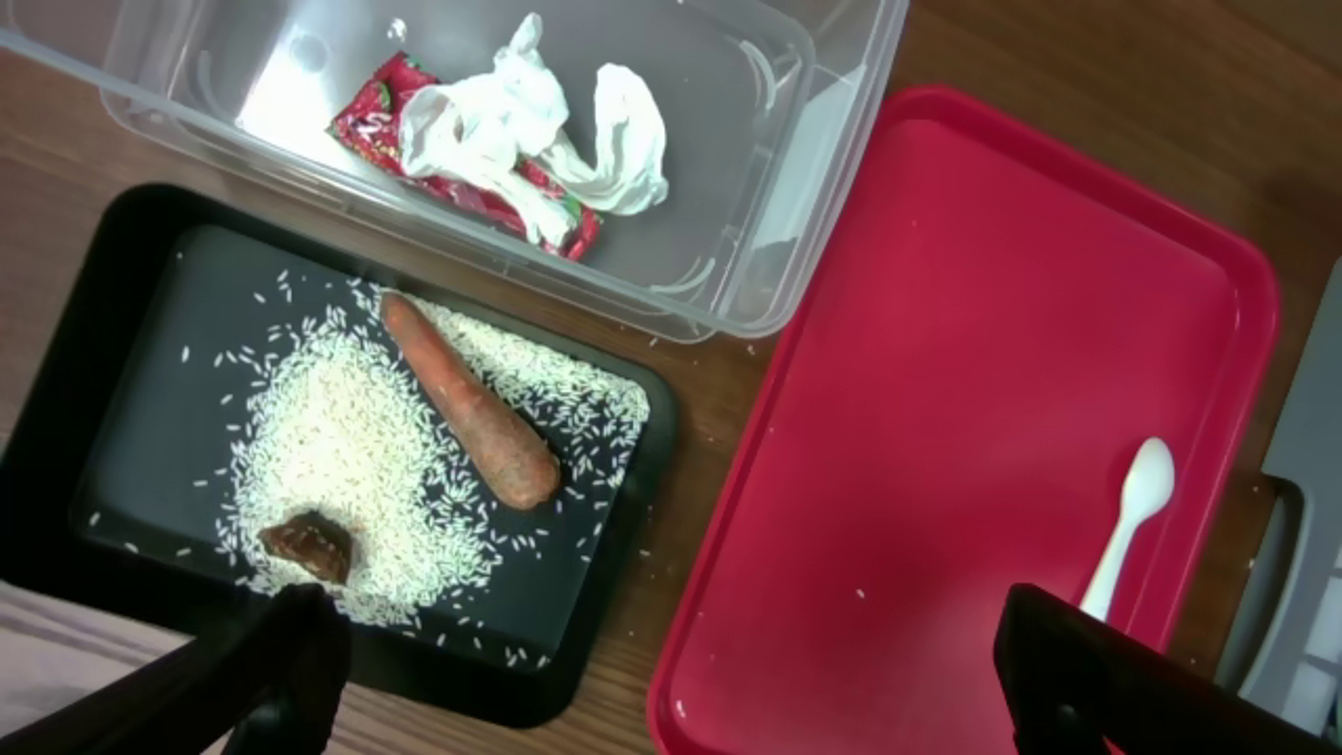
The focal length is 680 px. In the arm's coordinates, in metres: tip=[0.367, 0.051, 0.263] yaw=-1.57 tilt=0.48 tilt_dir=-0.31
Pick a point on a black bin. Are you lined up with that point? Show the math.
Black bin: at (137, 347)
Spot straight below the gripper: (589, 442)
Error right in the image ≈ -0.218 m
Error up in the image ≈ 0.046 m
Image right, in the arm's axes = (cos(yaw), sin(yaw)) = (cos(-1.57), sin(-1.57)) = (0.001, -1.000)
Image up, in the arm's axes = (-sin(yaw), cos(yaw)) = (1.000, 0.001)
Move = error right × image right + error up × image up = -0.218 × (0.001, -1.000) + 0.046 × (1.000, 0.001) = (0.046, 0.218) m
Goal = tip + move = (0.367, 0.051) + (0.046, 0.218) = (0.413, 0.269) m
Distance to move = √(0.046² + 0.218²) = 0.223 m
Lined up (within 0.02 m)? 0.223 ≥ 0.02, so no
